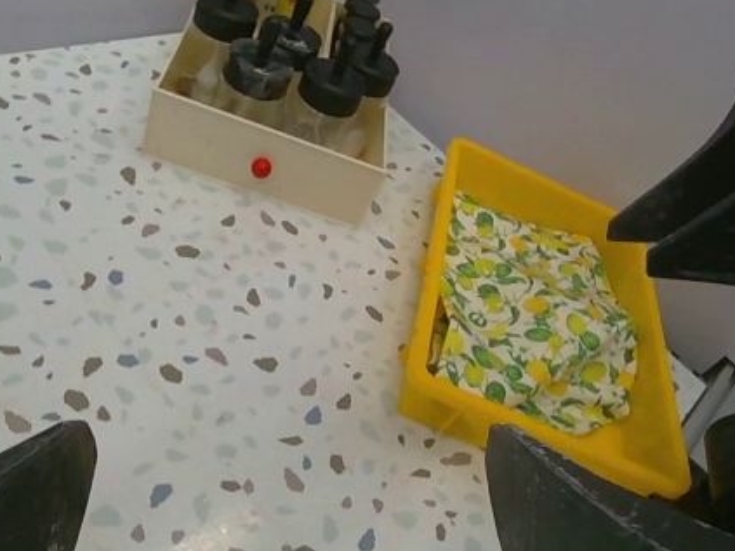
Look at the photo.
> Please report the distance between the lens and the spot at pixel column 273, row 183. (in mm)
661mm
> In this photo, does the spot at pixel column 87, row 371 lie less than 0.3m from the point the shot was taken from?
No
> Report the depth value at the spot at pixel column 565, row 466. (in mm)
111mm
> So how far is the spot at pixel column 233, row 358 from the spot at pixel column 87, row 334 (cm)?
11.0cm
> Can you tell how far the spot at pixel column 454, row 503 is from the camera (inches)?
20.2in
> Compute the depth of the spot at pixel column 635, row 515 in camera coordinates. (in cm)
9.1cm
